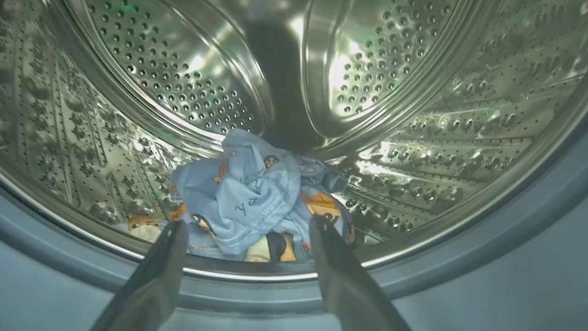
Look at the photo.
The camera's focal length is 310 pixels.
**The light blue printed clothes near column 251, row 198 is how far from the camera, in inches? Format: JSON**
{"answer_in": 10}

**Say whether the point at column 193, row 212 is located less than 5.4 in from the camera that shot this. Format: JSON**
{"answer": false}

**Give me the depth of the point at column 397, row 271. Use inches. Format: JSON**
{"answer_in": 8}

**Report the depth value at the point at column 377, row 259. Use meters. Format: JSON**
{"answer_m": 0.21}

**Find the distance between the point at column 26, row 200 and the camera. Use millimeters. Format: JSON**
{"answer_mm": 153}

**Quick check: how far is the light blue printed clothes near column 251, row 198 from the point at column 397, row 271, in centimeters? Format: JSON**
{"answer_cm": 12}

